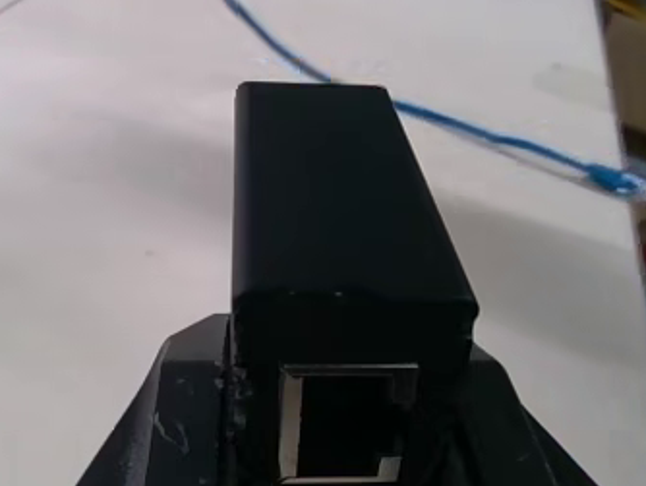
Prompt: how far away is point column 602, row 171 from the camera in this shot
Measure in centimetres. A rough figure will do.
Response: I'd say 44 centimetres.

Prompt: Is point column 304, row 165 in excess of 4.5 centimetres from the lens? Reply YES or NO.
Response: YES.

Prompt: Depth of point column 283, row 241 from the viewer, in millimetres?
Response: Depth: 72 millimetres.

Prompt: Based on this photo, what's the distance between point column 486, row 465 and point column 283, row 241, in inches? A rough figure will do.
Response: I get 1 inch.

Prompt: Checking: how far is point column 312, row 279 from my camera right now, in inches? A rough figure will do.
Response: About 3 inches.

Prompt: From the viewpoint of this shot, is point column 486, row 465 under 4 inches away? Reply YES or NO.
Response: YES.

